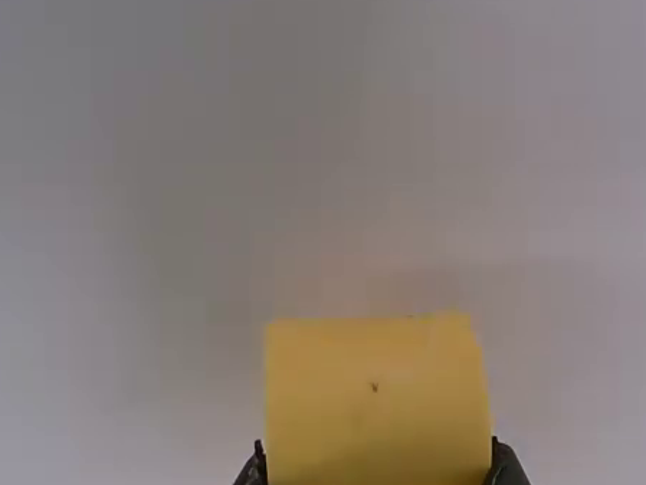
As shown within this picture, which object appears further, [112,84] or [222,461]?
[222,461]

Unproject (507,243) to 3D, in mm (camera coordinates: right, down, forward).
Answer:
(36, 0, 110)

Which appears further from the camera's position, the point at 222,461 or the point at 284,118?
the point at 222,461

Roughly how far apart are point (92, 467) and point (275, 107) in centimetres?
8.5

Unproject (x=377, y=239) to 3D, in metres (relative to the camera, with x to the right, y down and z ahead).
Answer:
(0.010, 0.000, 0.107)

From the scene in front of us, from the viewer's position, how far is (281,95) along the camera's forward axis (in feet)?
0.316

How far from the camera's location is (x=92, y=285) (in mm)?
104

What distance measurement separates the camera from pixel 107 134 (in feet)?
0.314

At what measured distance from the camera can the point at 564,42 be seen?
9.8 cm

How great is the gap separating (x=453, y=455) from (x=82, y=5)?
8.8 centimetres

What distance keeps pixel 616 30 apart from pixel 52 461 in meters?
0.138

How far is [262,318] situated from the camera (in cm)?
11.0

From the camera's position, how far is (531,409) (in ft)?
0.408

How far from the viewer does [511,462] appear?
0.079 m

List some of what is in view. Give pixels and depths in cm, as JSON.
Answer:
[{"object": "yellow block", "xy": [377, 395], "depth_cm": 8.1}]

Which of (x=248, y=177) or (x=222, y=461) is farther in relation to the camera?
(x=222, y=461)

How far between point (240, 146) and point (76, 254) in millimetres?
36

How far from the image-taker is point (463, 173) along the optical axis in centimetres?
10.4
